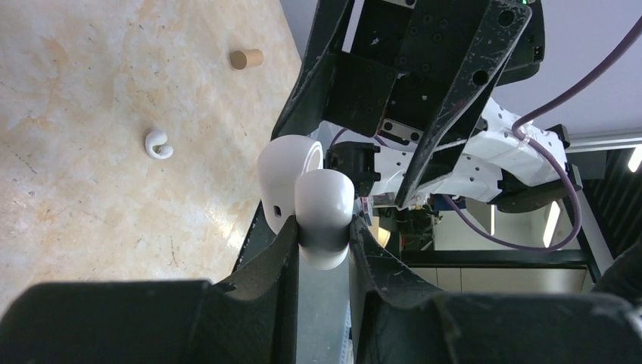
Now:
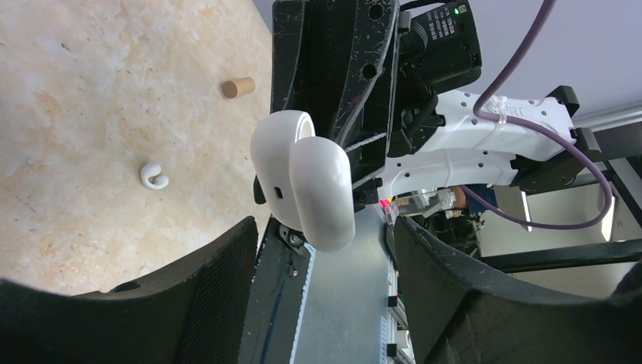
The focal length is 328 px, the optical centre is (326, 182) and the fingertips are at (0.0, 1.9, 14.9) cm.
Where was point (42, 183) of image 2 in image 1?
[44, 142]
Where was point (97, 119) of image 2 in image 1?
[105, 75]
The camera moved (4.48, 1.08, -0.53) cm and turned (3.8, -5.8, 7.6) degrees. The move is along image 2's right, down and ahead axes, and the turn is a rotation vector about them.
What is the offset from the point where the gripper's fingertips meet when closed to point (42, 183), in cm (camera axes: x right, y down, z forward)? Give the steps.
Match in image 1: (44, 142)
Lens distortion: small
Without the rotation = (44, 142) rotated by (-3.8, 5.8, -7.6) degrees = (97, 199)
Disparity in x = 97 − 42 = 55 px
Pixels from centre = 97 − 326 = -229 px
Depth = (focal length × move right − pixels from centre × move ahead) ÷ disparity = (328 × 4.48 − (-229) × (-0.53)) ÷ 55 = (1469.44 − 121.37) ÷ 55 = 1348.07 ÷ 55 = 24.5 cm
Right of the camera ≈ -21.5 cm
Down from the camera ≈ 0.1 cm
Offset = (right, down, depth) − fingertips = (-21.5, 0.1, 24.5) − (0.0, 1.9, 14.9) = (-21.5, -1.8, 9.6) cm
Is that point where the fingertips would close? no
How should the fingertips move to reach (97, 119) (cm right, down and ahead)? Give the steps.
Match in image 1: (105, 75)
Lens distortion: small
Without the rotation = (105, 75) rotated by (-3.8, 5.8, -7.6) degrees = (144, 130)
Disparity in x = 144 − 97 = 47 px
Pixels from centre = 144 − 326 = -182 px
Depth = (focal length × move right − pixels from centre × move ahead) ÷ disparity = (328 × 4.48 − (-182) × (-0.53)) ÷ 47 = (1469.44 − 96.46) ÷ 47 = 1372.98 ÷ 47 = 29.2 cm
Right of the camera ≈ -20.7 cm
Down from the camera ≈ -5.6 cm
Offset = (right, down, depth) − fingertips = (-20.7, -5.6, 29.2) − (0.0, 1.9, 14.9) = (-20.7, -7.5, 14.3) cm
Is that point where the fingertips would close? no
